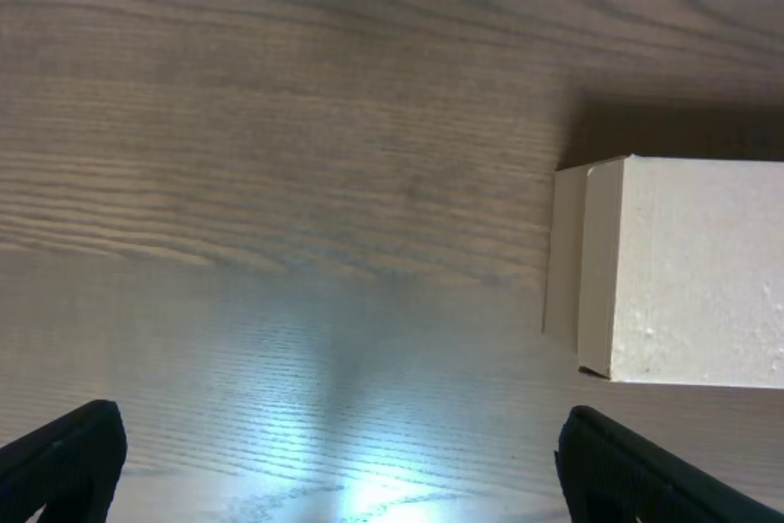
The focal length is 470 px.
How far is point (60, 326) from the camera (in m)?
0.396
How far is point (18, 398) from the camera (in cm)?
40.2
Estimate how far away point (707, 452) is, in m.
0.395
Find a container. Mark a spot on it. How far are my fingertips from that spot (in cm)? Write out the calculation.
Where the fingertips would meet: at (334, 429), depth ≈ 9.5 cm
Container: at (684, 269), depth ≈ 27.8 cm
Ahead = object depth - fingertip depth = 27.8 - 9.5 = 18.3 cm
Right of the fingertips ≈ 20.7 cm
Down from the fingertips ≈ -3.0 cm
Distance = √(ahead² + right² + down²) = √(18.3² + 20.7² + (-3.0)²) = 27.8 cm
